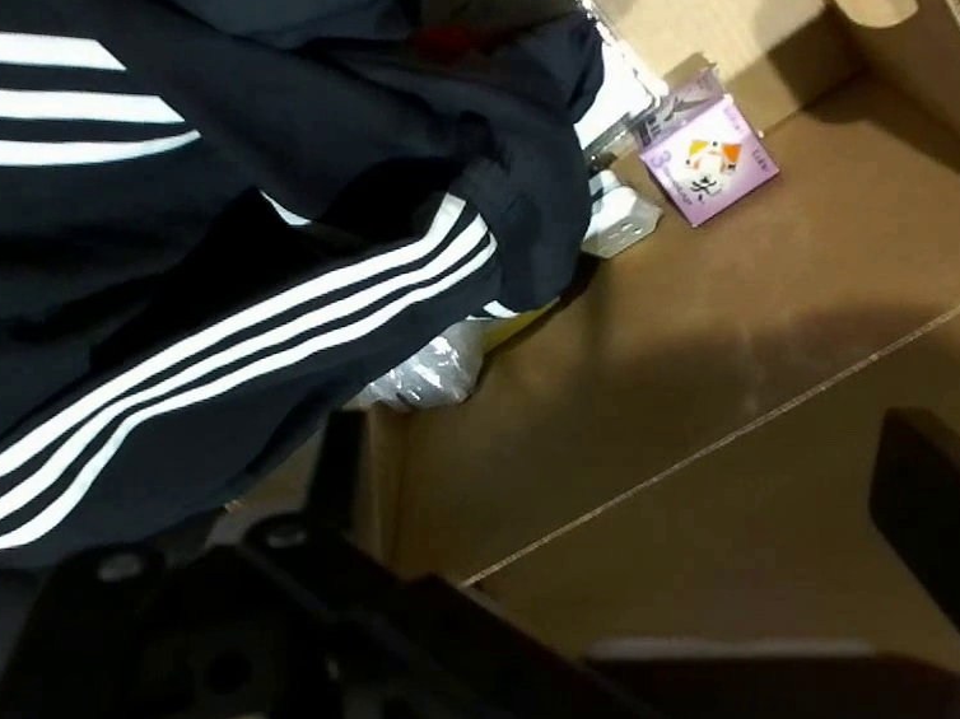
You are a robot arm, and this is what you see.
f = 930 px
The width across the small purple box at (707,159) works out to 6 centimetres.
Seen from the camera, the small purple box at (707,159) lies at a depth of 56 centimetres.
